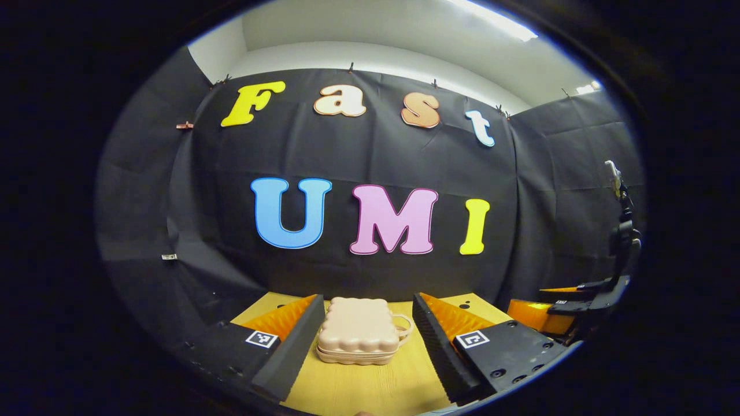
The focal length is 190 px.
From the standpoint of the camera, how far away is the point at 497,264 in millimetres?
805

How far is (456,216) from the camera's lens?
756 mm

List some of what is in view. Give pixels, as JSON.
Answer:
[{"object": "wooden table", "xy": [358, 387]}, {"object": "small pink suitcase", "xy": [358, 335]}]

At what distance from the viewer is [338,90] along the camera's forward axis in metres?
0.70

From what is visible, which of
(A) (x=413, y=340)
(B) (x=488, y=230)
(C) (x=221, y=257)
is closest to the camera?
(A) (x=413, y=340)

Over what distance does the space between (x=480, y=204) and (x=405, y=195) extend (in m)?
0.39

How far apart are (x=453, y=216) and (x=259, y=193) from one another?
0.82 metres

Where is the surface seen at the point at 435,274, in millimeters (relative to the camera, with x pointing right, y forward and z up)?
(304, 771, -329)

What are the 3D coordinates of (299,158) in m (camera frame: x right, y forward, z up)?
(-0.279, 0.674, 0.245)

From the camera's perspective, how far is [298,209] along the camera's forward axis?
0.68 m

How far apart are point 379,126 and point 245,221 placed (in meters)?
0.73

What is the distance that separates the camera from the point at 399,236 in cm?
72.8

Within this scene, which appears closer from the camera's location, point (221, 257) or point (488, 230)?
point (221, 257)

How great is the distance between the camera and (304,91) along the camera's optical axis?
2.198 feet

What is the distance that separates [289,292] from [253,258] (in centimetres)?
24.0

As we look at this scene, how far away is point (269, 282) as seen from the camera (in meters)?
0.71

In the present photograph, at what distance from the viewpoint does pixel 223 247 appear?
2.123 feet
